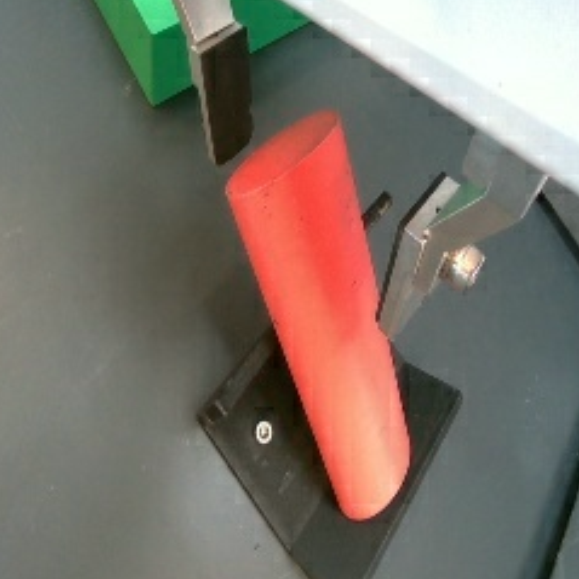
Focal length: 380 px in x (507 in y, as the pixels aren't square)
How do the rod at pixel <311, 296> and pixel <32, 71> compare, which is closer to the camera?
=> the rod at pixel <311, 296>
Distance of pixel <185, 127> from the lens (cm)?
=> 25 cm
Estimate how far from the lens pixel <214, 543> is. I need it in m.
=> 0.20 m
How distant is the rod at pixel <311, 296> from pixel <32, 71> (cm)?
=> 21 cm
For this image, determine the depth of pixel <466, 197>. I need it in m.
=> 0.10 m
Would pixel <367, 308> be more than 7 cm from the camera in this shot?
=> yep
